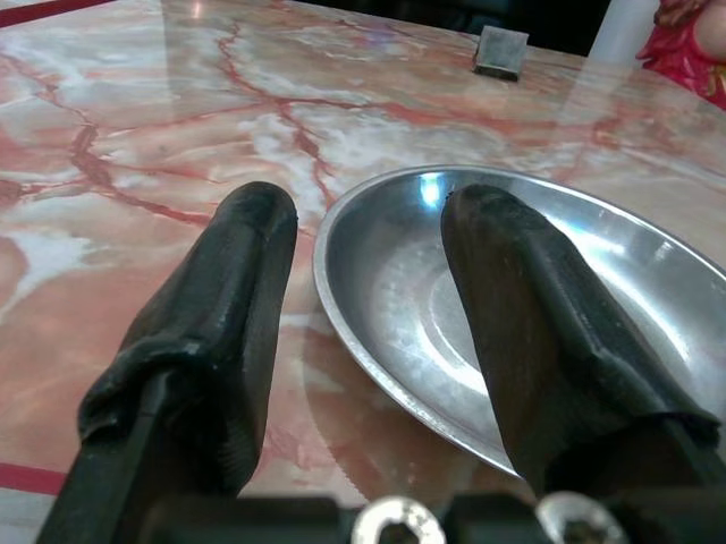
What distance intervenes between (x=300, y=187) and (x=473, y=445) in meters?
0.20

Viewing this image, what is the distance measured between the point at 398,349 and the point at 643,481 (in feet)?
0.41

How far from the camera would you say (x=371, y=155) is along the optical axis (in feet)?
1.09

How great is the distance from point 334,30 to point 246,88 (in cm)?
36.6

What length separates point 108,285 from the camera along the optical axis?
7.58 inches

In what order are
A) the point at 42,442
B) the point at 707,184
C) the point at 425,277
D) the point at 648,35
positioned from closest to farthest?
the point at 42,442
the point at 425,277
the point at 707,184
the point at 648,35

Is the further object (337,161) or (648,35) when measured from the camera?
(648,35)

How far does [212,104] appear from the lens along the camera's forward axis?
0.38 m

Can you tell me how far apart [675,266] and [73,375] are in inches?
10.24

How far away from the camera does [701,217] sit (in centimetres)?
34.0

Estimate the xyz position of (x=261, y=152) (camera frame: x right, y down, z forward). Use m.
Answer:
(-0.069, -0.078, 0.315)

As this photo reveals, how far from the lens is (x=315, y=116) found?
0.39 m

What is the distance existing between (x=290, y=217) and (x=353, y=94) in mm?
387

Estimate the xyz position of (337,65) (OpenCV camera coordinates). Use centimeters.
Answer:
(-2.8, -23.4, 53.6)

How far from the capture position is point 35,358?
0.523 ft

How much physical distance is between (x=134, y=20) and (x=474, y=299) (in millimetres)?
667

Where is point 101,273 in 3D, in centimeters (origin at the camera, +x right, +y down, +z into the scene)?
(-11.2, 0.3, 19.8)

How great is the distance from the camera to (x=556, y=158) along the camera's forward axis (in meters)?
0.39

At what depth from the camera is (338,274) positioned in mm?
191

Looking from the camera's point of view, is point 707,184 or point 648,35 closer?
point 707,184

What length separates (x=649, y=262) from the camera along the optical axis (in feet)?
0.75

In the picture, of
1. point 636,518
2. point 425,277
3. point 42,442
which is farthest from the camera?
point 425,277

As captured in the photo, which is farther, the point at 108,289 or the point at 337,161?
the point at 337,161
